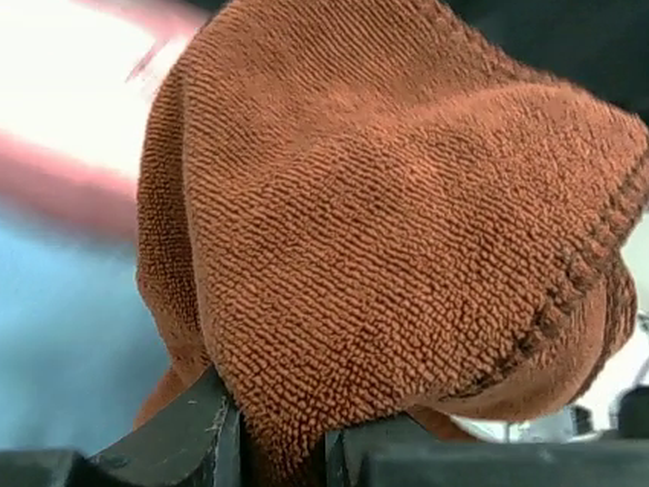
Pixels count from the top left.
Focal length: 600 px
Of the two, pixel (457, 313) and pixel (77, 167), the one nearest the camera is pixel (457, 313).
The towel at (393, 211) appears at a camera distance of 0.097 metres.
The camera's distance to pixel (344, 257) comes out to 0.095 metres.
